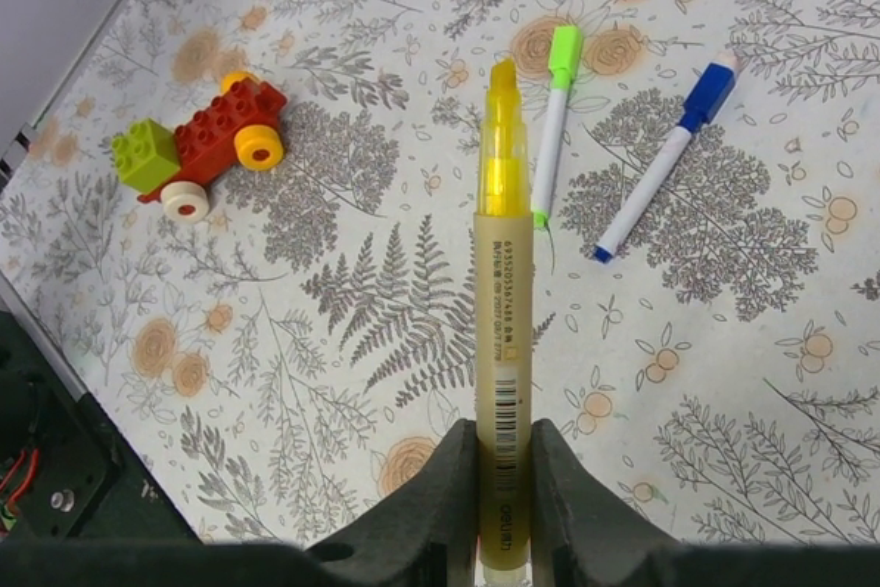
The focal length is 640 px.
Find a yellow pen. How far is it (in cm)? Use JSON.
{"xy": [504, 289], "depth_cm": 11.6}
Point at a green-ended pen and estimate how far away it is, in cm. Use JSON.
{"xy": [556, 118], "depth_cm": 32.2}
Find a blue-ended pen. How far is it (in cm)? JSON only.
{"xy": [658, 158], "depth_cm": 29.4}
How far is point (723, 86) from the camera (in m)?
0.29
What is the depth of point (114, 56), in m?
0.51
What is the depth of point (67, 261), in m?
0.47
